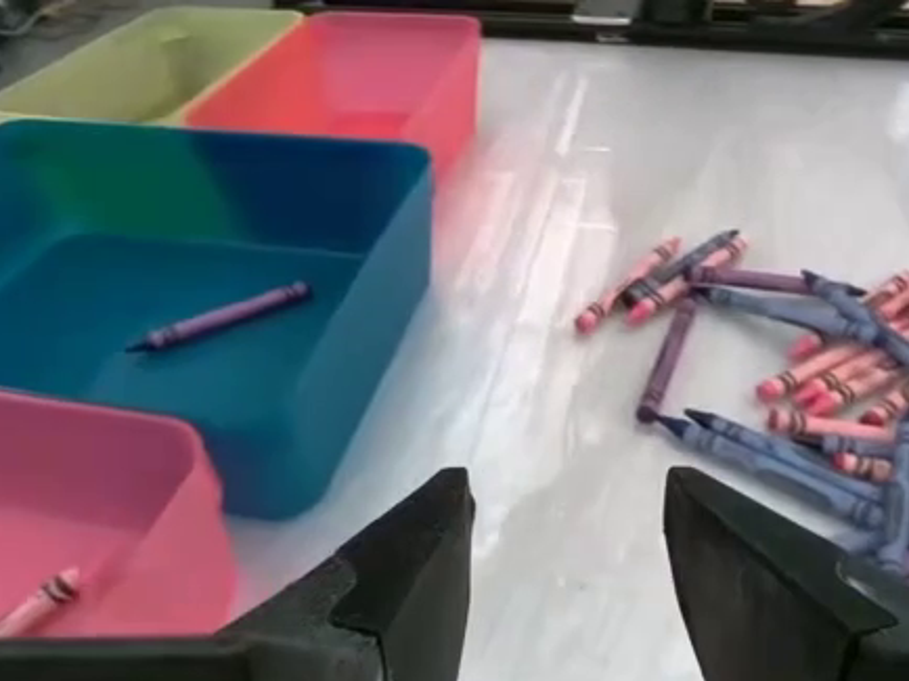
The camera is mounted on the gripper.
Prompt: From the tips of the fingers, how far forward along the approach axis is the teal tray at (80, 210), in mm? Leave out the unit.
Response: 326

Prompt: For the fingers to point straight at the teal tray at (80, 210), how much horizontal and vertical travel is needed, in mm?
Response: left 270; up 15

